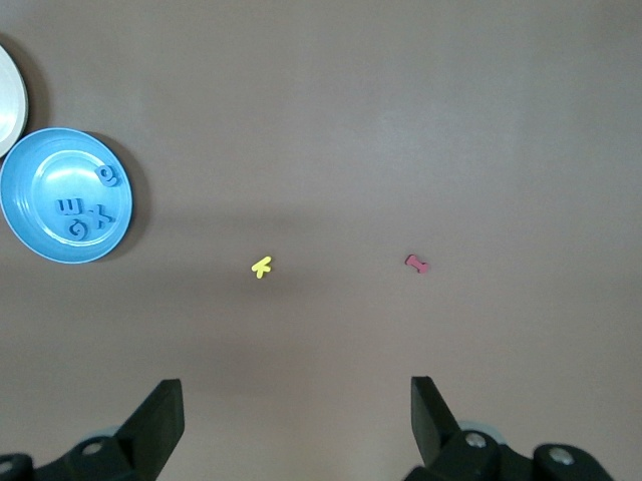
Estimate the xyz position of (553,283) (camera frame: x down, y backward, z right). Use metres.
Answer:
(0.062, -0.579, 0.346)

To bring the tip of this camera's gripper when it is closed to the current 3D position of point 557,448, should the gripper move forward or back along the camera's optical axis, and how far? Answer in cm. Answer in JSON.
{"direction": "back", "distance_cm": 6.8}

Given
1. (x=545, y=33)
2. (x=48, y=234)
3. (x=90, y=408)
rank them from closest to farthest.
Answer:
(x=545, y=33)
(x=48, y=234)
(x=90, y=408)

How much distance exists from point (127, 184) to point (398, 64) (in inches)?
16.63

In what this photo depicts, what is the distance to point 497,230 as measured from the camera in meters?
0.569

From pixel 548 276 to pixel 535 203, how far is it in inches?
4.40

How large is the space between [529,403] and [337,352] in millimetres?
317

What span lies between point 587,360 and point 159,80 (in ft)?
2.519

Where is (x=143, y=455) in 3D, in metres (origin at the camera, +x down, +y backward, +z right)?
(0.065, -0.117, -0.055)

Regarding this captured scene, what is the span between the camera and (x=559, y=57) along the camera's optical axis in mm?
525

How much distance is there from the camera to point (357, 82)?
541 millimetres

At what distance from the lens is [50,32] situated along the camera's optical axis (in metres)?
0.546

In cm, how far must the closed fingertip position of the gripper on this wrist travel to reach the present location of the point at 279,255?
43.0

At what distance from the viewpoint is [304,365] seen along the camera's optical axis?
61.8 centimetres

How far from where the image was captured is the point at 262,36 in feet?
1.758

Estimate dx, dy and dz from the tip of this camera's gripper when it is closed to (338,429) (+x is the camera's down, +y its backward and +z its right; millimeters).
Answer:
(248, -471, 36)

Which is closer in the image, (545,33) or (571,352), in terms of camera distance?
(545,33)

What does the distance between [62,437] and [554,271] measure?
0.847m

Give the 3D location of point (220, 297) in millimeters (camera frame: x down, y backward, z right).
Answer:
(86, -604, -160)

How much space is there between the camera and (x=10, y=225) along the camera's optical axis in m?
0.572

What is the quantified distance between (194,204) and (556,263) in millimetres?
547

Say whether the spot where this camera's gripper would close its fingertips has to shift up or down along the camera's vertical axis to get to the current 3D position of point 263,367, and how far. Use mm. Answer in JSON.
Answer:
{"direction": "down", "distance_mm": 141}

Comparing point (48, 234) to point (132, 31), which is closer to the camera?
point (132, 31)

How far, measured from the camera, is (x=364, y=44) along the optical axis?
532 millimetres

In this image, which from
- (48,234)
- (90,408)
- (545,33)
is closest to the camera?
(545,33)

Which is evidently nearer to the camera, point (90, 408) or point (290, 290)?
point (290, 290)

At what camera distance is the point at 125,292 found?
609 mm
